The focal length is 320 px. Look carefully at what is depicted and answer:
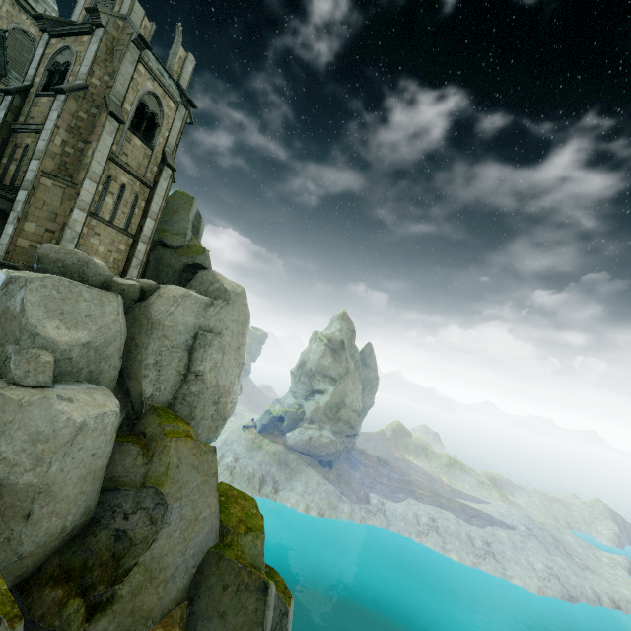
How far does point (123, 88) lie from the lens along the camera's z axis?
57.6 ft

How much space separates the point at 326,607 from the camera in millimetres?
35781

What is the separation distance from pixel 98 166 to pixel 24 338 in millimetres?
9814

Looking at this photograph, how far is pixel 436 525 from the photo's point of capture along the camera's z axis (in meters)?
47.1

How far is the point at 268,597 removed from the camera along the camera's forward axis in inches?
577

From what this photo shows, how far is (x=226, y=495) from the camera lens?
60.8 feet

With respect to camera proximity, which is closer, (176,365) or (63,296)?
(63,296)

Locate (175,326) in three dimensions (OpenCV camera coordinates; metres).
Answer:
(-7.75, 0.63, 17.53)

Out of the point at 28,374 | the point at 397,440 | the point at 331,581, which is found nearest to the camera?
the point at 28,374

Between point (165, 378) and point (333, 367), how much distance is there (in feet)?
162

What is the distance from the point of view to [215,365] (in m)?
19.8

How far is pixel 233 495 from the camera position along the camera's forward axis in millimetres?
18875

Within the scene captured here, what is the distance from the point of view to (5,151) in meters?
17.2

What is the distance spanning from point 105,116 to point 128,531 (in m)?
20.2

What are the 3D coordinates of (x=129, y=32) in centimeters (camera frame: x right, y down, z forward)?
(-1029, -1569, 1747)

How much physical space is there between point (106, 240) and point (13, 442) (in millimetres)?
11945

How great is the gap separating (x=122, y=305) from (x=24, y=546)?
32.1ft

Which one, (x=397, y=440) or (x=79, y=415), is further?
(x=397, y=440)

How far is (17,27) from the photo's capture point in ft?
80.0

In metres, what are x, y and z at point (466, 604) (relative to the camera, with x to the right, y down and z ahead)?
(17.46, 33.39, 36.41)

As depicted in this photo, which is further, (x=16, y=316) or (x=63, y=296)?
(x=63, y=296)

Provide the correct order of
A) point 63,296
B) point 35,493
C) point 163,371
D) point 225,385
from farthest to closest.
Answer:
point 225,385
point 163,371
point 63,296
point 35,493

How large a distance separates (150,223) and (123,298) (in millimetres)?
6316
